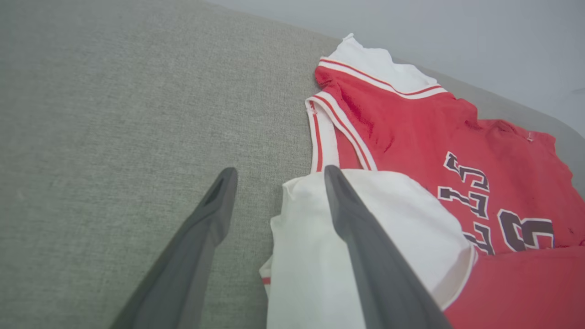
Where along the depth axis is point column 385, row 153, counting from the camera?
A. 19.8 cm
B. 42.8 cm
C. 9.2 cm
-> A.
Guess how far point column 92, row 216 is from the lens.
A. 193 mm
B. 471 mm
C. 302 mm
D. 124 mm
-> D.
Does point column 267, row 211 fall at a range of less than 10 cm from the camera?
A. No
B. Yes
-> A.
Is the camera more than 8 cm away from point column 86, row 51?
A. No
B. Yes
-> B.
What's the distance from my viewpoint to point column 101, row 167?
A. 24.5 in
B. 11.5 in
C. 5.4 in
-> C.
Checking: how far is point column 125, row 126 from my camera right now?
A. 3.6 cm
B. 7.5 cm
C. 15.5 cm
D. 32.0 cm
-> C.
